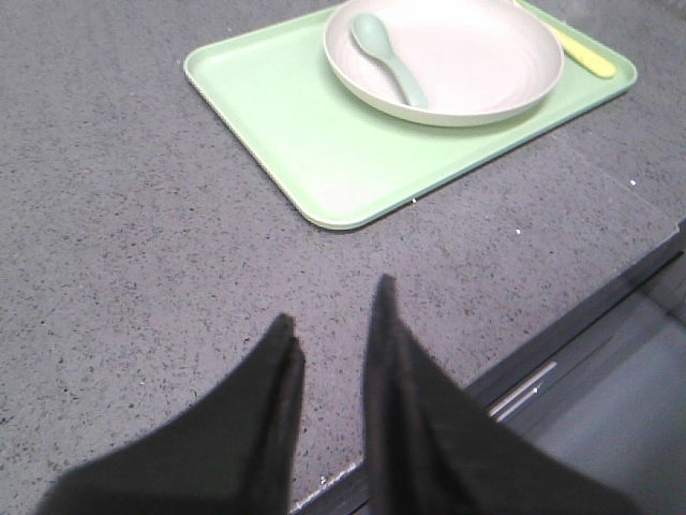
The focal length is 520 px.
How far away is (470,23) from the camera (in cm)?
57.2

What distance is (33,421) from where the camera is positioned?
0.960 feet

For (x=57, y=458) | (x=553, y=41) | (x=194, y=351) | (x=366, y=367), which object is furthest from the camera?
(x=553, y=41)

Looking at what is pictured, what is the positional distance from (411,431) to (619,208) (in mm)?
386

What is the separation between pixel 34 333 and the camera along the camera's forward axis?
1.071 ft

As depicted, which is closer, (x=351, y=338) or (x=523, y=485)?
(x=523, y=485)

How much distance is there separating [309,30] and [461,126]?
8.46 inches

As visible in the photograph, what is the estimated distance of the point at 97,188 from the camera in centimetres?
40.7

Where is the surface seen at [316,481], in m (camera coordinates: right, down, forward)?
(-0.014, 0.130, 0.277)

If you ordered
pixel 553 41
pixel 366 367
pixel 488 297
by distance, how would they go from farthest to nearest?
pixel 553 41 > pixel 488 297 > pixel 366 367

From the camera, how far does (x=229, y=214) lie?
0.39 m

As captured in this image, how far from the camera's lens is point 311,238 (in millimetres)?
380

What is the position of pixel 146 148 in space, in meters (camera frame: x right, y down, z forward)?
(-0.163, -0.070, 0.437)

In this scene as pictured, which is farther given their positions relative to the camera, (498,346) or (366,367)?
(498,346)

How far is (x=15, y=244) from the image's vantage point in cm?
37.0

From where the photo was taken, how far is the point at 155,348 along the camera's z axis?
0.32 m

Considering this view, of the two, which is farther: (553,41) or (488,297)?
(553,41)

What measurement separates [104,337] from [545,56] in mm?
451

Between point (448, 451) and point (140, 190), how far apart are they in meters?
0.38

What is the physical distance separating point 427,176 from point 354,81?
0.14m

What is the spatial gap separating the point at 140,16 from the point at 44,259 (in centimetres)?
32.6

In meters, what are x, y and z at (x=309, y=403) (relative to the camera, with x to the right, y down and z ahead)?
(-0.020, 0.098, 0.303)

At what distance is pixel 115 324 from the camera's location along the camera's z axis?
0.33 metres
